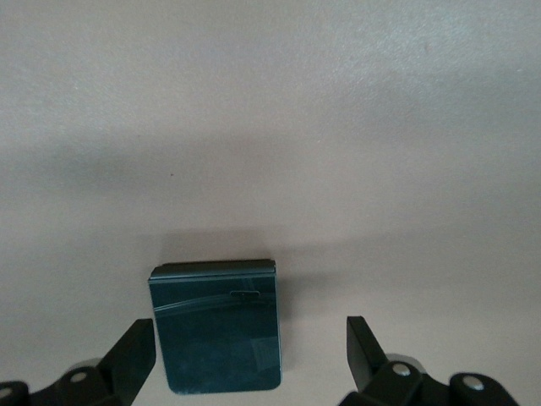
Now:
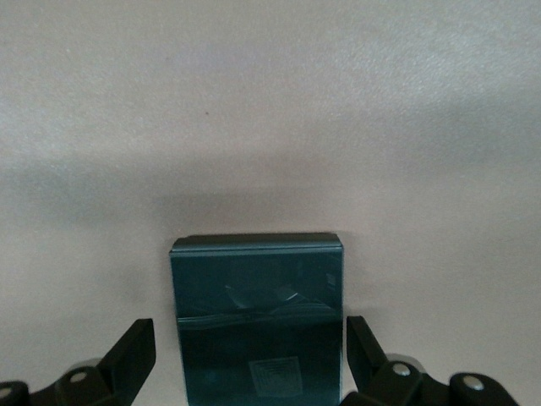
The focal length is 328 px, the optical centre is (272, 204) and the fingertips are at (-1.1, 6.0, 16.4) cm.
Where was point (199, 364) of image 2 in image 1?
[175, 357]
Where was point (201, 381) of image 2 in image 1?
[178, 370]
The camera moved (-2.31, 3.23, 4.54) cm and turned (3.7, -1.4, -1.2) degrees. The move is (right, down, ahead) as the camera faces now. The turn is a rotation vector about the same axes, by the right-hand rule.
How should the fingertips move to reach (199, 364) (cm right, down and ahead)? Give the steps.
In image 1: (175, 357)
Lens distortion: small
Corrected for the turn = (175, 357) rotated by (-3.7, 1.4, 1.2) degrees = (177, 380)
Shift in x = 177 - 199 = -22 px
Pixels from centre = 177 - 272 = -95 px
Depth = (focal length * move right - pixels from centre * move ahead) / shift = (328 * (-2.31) - (-95) * 4.54) / (-22) = (-757.68 - (-431.3)) / (-22) = -326.38 / (-22) = 14.8 cm
Right of the camera = (x - centre x) * depth / focal length = (199 - 272) * 14.8 / 328 = -3.3 cm
Down from the camera = (y - centre y) * depth / focal length = (364 - 204) * 14.8 / 328 = 7.2 cm
Offset = (right, down, depth) - fingertips = (-3.3, 7.2, 14.8) - (-1.1, 6.0, 16.4) = (-2.2, 1.2, -1.6) cm
Between the fingers? maybe
